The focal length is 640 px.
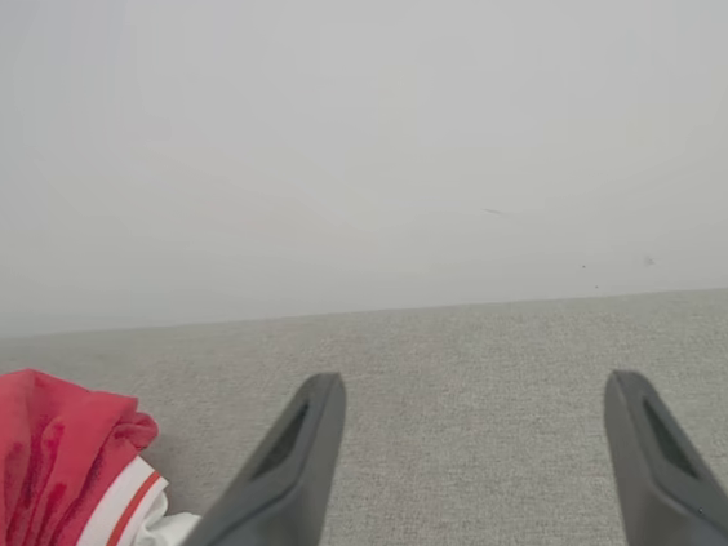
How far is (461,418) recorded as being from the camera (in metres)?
0.343

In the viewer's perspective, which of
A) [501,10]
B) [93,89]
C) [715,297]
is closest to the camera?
[715,297]

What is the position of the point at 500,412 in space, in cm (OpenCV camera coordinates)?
(7.4, 7.6, 34.4)

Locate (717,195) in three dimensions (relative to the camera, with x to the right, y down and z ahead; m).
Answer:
(0.333, -0.074, 0.568)

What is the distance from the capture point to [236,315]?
2.285 feet

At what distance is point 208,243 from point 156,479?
402 millimetres

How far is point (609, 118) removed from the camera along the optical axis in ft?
1.830

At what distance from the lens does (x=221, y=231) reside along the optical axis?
2.171 feet

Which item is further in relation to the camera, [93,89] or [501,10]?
[93,89]

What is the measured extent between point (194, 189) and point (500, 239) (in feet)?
0.980

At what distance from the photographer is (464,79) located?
0.566m

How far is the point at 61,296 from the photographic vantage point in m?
0.720

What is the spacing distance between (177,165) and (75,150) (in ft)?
0.316

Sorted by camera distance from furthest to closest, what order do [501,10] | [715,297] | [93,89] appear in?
[93,89], [501,10], [715,297]

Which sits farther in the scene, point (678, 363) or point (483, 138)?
point (483, 138)

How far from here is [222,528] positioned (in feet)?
0.263

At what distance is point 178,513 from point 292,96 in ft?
1.309

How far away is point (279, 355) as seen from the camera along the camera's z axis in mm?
441

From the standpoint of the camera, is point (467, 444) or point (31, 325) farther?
point (31, 325)

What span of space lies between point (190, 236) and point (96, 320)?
0.491 ft

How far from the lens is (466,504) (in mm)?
288

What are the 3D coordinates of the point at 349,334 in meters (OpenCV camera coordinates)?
(-0.009, 0.044, 0.456)

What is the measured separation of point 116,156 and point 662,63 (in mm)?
508
